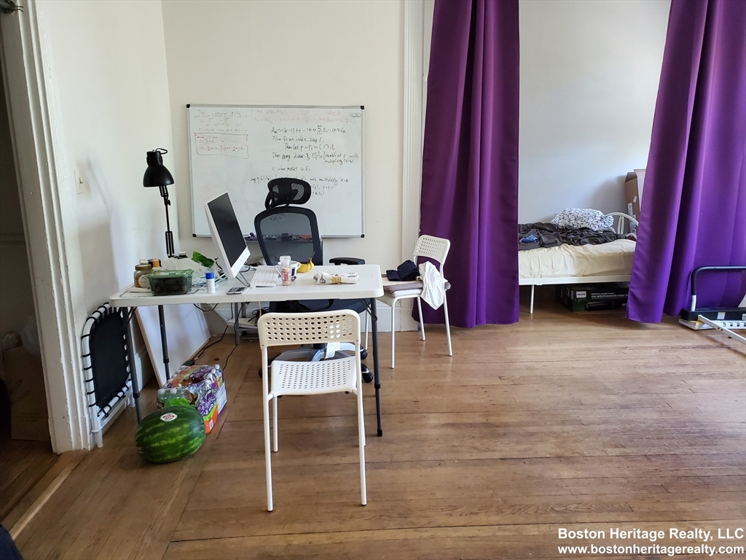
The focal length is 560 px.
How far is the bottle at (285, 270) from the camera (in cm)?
268.4
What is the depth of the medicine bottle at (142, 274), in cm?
268.1
